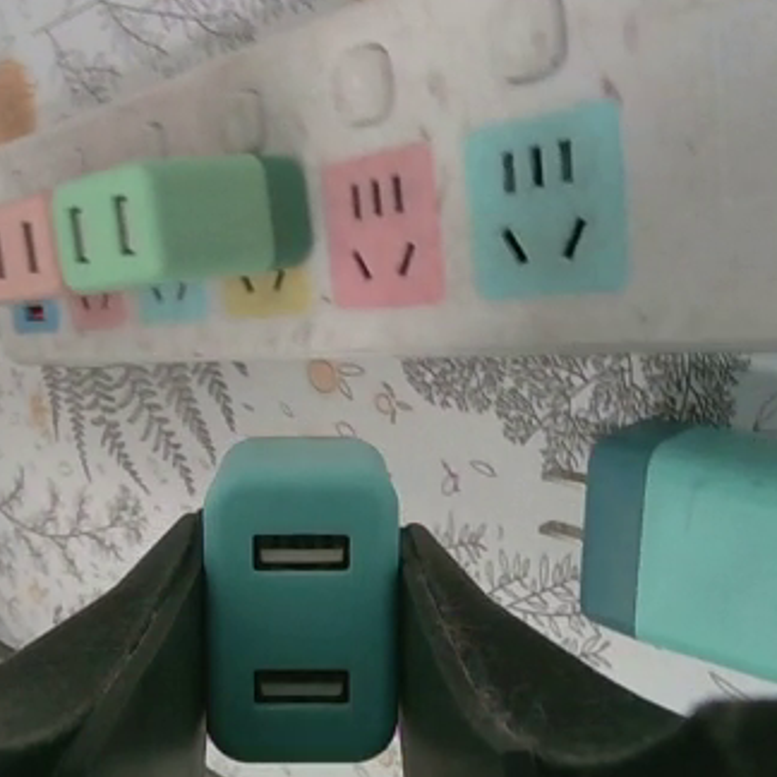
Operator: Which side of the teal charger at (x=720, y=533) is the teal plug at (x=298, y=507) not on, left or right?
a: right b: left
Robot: a: right
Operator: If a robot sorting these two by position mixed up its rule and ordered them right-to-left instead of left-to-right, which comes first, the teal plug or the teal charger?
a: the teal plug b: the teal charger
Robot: b: the teal charger
